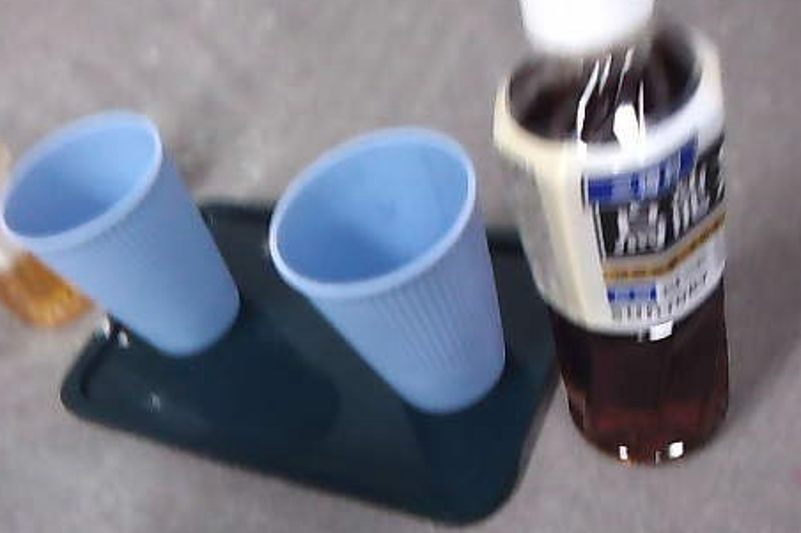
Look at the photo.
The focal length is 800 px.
If a pointer landed on the blue cup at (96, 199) when it was meant for the bottle at (608, 123), which direction would correct it, right or left?
Right.
Does the blue cup fall inside the left half of the frame?
Yes.
Which statement about distance from the camera is false: the blue cup is nearer or the bottle at (608, 123) is nearer?
The blue cup is nearer.
Suppose a lens blur is added that grows stronger with distance from the camera. Which of the blue cup or the bottle at (608, 123) would be more blurred?
The blue cup.
